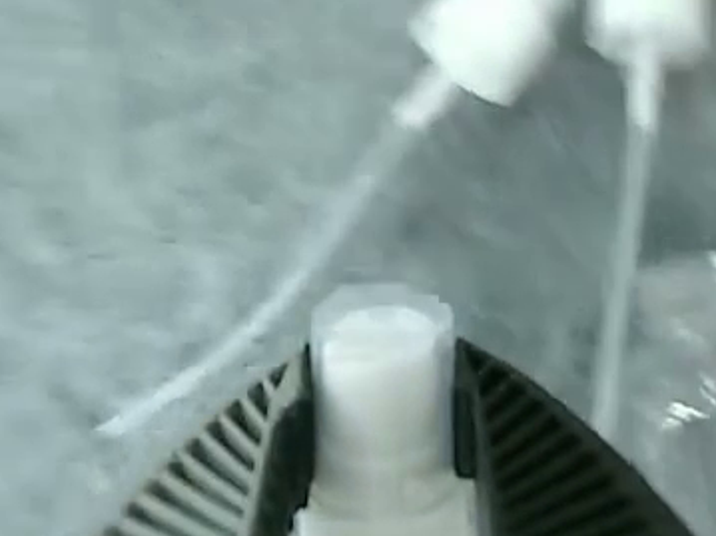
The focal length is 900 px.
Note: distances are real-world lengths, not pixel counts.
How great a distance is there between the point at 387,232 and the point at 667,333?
67 millimetres

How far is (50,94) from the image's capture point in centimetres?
21.8

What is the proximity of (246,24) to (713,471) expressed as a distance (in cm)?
14.7

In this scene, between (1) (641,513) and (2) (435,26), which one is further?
(2) (435,26)

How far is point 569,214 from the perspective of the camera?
0.201 m

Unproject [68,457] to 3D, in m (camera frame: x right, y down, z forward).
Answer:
(-0.063, 0.042, 0.204)

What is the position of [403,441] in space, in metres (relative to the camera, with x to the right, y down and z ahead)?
(0.006, 0.024, 0.122)

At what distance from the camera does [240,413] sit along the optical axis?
118mm

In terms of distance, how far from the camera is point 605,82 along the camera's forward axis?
0.205 m

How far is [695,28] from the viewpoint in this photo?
190 mm

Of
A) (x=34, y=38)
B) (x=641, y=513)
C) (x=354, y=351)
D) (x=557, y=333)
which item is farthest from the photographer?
(x=34, y=38)

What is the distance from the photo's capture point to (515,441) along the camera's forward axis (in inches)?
4.30

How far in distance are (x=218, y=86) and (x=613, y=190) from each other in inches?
3.73

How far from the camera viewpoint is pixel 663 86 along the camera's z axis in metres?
0.204

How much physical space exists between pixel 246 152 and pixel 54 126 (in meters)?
0.045

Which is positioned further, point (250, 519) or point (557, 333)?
point (557, 333)

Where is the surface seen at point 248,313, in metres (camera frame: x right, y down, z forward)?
(-0.025, 0.010, 0.205)

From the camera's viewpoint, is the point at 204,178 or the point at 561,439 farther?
the point at 204,178

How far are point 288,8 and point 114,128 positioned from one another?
49mm

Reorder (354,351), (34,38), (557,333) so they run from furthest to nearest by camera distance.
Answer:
(34,38) → (557,333) → (354,351)

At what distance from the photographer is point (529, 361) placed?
0.648ft

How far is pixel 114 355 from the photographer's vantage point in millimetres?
207

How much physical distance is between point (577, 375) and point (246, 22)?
0.369 feet
